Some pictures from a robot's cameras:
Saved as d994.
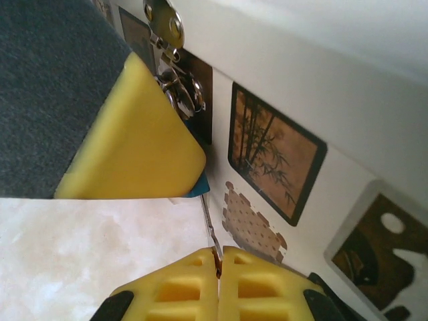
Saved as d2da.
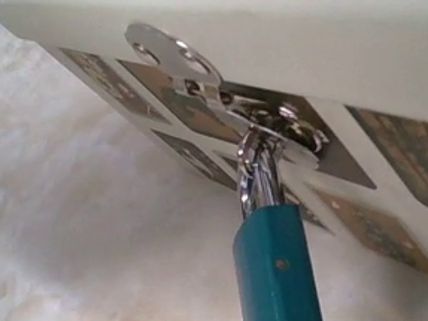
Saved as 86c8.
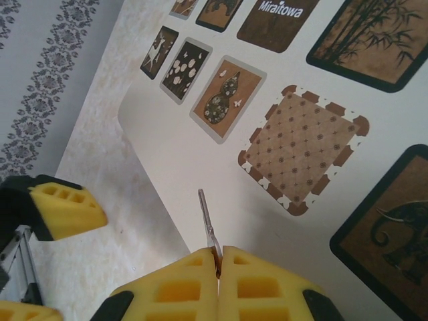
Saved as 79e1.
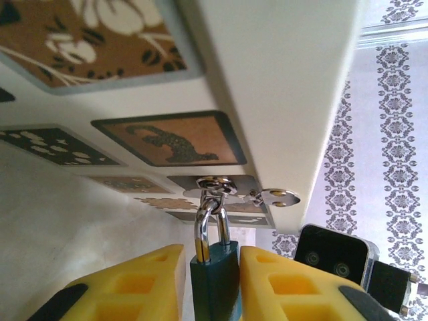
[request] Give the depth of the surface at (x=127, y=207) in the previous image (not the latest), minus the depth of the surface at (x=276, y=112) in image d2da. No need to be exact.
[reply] 25 cm
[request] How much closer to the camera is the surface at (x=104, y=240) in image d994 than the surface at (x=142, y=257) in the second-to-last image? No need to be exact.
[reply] 12 cm
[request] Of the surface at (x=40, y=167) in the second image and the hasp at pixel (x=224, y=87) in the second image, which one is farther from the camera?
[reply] The surface at (x=40, y=167) in the second image
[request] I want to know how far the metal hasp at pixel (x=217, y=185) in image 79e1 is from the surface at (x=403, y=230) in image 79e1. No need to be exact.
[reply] 70 cm
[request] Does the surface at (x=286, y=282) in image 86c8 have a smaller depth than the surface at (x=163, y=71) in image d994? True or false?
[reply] True
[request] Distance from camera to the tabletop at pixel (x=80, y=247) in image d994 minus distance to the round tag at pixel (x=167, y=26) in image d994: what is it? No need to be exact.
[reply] 9 cm
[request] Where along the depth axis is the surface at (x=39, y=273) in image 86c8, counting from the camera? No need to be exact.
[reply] 50 cm
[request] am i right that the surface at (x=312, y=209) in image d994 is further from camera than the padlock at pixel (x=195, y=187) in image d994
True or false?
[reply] False
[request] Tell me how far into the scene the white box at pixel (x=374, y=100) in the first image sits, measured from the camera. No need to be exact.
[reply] 4 cm
